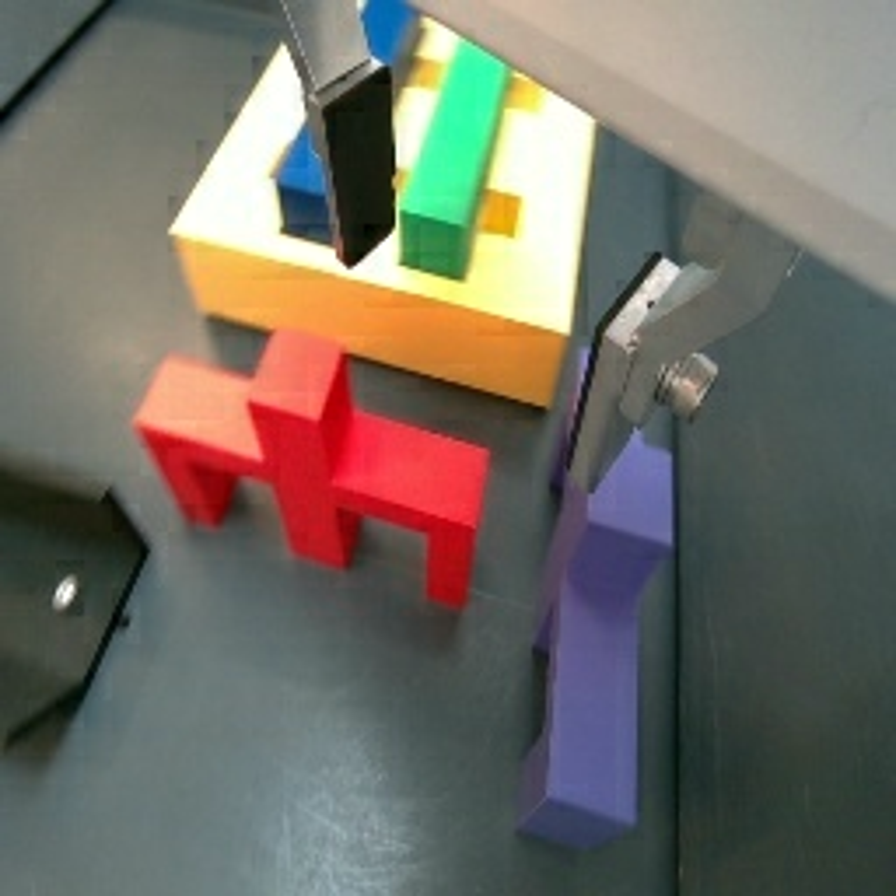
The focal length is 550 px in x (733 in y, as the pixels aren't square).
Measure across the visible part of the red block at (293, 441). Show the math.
Real size: about 15.4 cm
Edges: (148, 392), (479, 504)
Size in the image = sqrt((479 - 148)^2 + (504 - 392)^2) = 349 px
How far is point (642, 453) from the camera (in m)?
0.203
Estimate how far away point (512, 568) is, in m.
0.291
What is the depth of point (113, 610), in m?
0.264
